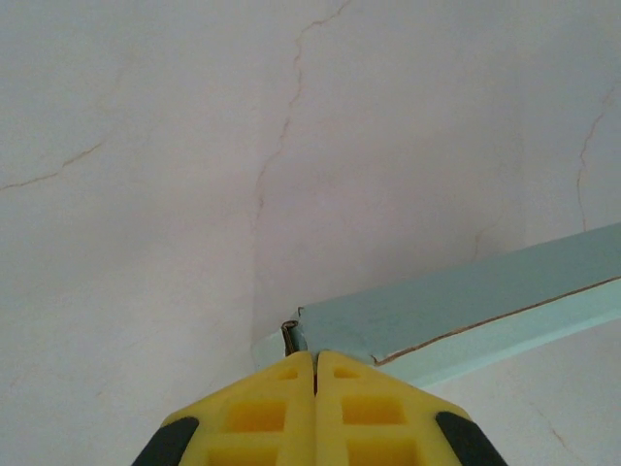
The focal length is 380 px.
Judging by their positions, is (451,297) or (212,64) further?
(212,64)

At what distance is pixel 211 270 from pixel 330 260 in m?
0.077

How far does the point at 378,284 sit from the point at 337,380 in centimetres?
18.7

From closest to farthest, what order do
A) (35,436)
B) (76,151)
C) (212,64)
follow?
(35,436) → (76,151) → (212,64)

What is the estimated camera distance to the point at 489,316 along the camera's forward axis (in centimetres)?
11.0

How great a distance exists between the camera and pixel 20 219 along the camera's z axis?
0.219 m

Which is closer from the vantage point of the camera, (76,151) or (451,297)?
(451,297)

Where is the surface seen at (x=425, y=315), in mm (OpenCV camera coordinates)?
(33, 24, 109)

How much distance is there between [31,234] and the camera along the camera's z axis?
0.715 feet

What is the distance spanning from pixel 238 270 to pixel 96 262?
0.270ft

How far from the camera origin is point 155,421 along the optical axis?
0.683 feet

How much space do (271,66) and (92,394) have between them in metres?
0.243

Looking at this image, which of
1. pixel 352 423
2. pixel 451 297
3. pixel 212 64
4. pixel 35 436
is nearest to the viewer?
pixel 352 423

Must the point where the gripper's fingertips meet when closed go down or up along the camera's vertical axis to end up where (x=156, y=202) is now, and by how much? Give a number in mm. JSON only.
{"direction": "up", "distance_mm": 54}

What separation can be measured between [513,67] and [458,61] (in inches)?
2.26

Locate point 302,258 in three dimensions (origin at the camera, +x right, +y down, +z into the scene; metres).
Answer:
(-0.006, 0.017, 0.251)

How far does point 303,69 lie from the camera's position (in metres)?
0.290

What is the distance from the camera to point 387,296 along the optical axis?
116 millimetres

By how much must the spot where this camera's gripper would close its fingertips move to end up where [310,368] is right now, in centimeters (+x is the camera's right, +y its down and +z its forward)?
(-0.2, -0.5, -1.1)

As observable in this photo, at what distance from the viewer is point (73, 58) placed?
0.251 m

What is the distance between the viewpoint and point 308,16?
304 millimetres

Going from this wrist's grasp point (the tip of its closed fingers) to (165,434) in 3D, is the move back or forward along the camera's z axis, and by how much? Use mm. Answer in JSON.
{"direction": "back", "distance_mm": 35}

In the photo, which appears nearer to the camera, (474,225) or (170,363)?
(170,363)

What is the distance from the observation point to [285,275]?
24.6cm

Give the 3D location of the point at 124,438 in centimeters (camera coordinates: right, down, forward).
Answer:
(-10.0, 11.1, 20.3)

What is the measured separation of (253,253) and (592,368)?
263 millimetres

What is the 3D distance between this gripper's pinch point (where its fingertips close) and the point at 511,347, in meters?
0.064
